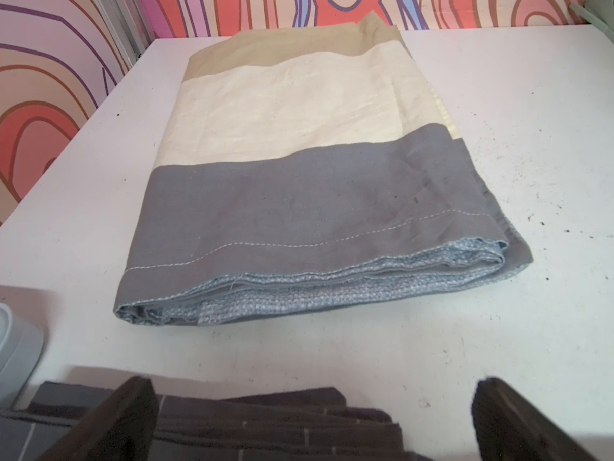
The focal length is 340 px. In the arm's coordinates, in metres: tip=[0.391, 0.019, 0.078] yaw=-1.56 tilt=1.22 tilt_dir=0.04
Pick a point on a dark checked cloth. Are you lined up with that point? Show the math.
Dark checked cloth: pixel (246, 458)
Where the gripper would land if it went straight down: (322, 440)
Offset right in the image ≈ -0.030 m
Offset up in the image ≈ -0.005 m
Image right, in the arm's axes = (cos(yaw), sin(yaw)) = (cos(-1.56), sin(-1.56)) = (0.011, -1.000)
Image up, in the arm's axes = (-sin(yaw), cos(yaw)) = (1.000, 0.011)
Move = offset right · image right + offset up · image up = -0.030 · (0.011, -1.000) + (-0.005) · (1.000, 0.011) = (-0.005, 0.030) m
New position = tip + move = (0.391, 0.019) + (-0.005, 0.030) = (0.386, 0.049) m
Length of the move = √((-0.005)² + 0.030²) = 0.030 m
Lined up (within 0.02 m)? 0.030 ≥ 0.02, so no
